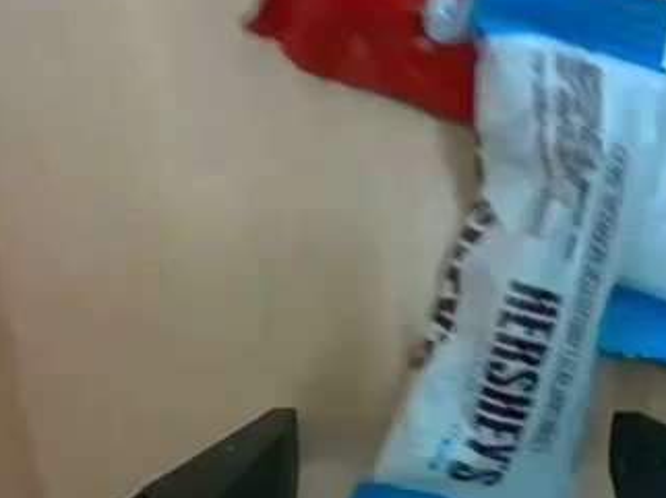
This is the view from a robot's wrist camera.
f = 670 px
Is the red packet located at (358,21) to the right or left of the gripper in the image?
left
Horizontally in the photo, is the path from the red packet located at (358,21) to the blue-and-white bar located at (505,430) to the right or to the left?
right
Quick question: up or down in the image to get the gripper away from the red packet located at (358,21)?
down
